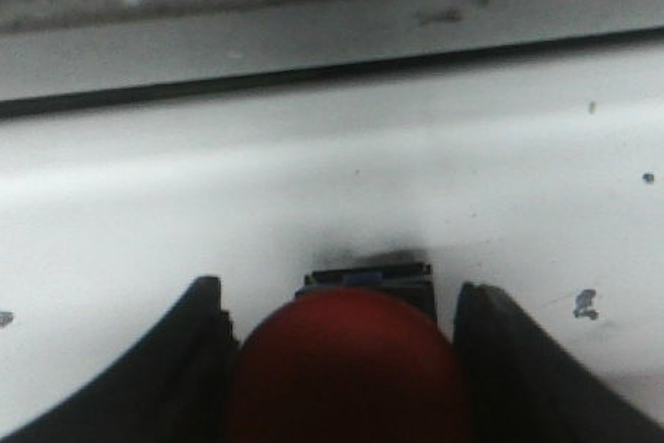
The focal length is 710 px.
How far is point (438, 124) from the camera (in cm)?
18.5
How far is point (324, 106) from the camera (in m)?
0.186
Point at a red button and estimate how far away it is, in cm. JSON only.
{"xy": [349, 414], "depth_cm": 10.0}
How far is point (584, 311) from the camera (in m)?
0.180
